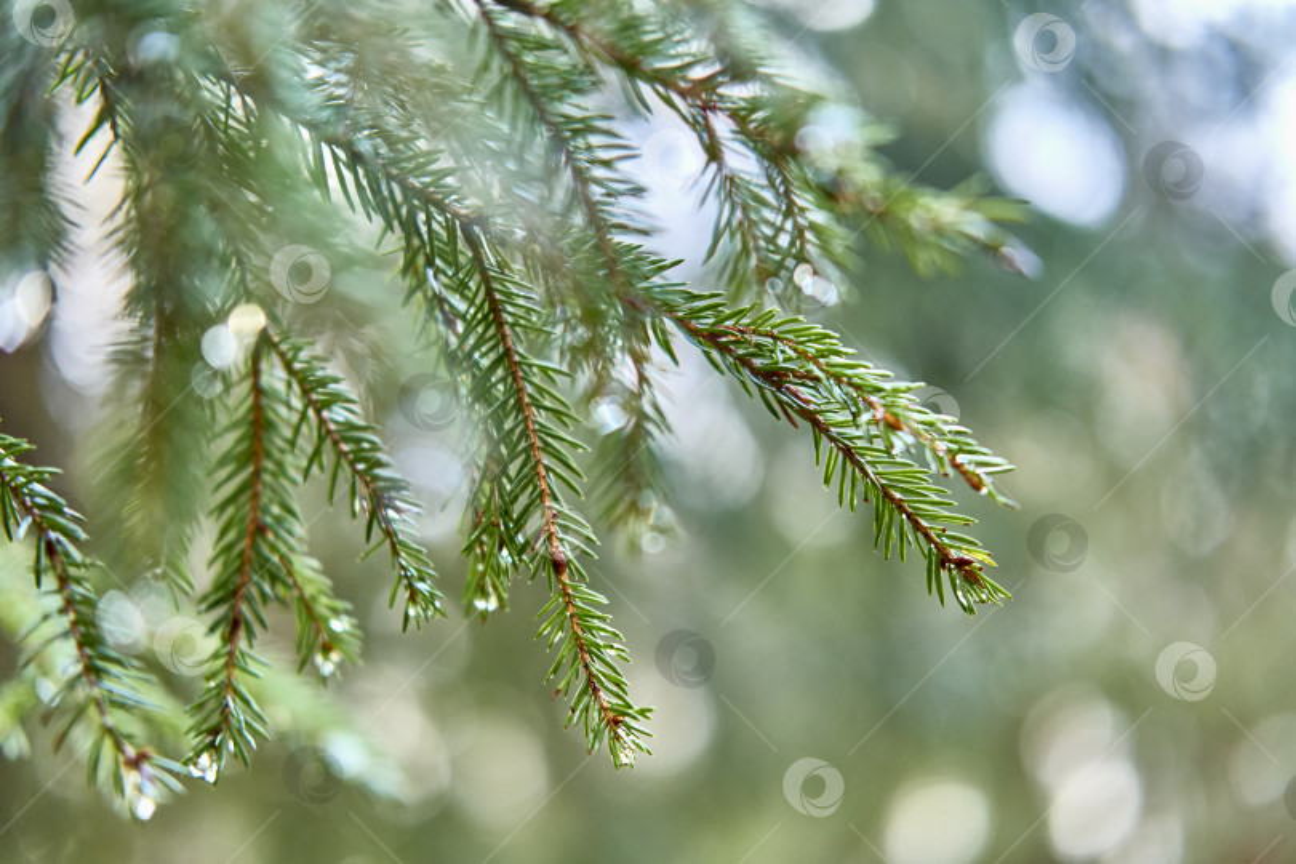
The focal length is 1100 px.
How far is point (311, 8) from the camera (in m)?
0.30
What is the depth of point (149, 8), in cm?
27.6
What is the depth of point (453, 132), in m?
0.29
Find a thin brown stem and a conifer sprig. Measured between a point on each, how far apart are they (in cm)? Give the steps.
Thin brown stem: at (546, 485), depth ≈ 26.5 cm
Conifer sprig: at (556, 549), depth ≈ 25.6 cm
Offset across the image ≈ 1.5 cm
Depth offset = 26.5 − 25.6 = 0.9 cm
Distance = √(offset across the image² + depth offset²) = √(1.5² + 0.9²) = 1.7 cm
